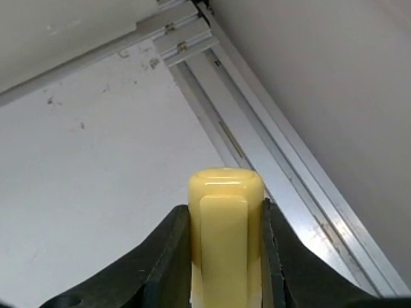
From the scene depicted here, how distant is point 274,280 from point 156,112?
13.15 inches

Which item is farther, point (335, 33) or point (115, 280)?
point (335, 33)

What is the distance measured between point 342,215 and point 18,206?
267 mm

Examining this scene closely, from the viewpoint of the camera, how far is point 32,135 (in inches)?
16.46

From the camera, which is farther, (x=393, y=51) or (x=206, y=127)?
(x=206, y=127)

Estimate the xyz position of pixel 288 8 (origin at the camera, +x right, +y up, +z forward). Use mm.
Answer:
(66, 115, 356)

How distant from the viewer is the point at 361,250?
0.349 metres

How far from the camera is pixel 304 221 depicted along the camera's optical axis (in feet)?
1.192

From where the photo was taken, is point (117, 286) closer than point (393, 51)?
Yes

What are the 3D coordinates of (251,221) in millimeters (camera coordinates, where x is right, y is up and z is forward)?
(13, -19, 128)

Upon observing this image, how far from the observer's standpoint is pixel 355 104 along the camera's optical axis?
32.0 centimetres

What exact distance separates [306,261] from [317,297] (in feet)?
0.065

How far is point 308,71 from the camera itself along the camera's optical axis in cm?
36.5

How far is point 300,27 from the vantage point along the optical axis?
0.351m

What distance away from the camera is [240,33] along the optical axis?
0.451 metres

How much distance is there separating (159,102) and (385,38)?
0.212 metres

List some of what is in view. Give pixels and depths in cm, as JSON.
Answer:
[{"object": "metal rail", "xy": [254, 124], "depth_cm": 41.2}, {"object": "yellow highlighter", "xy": [224, 279], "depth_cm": 13.1}]

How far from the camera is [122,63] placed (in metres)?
0.441
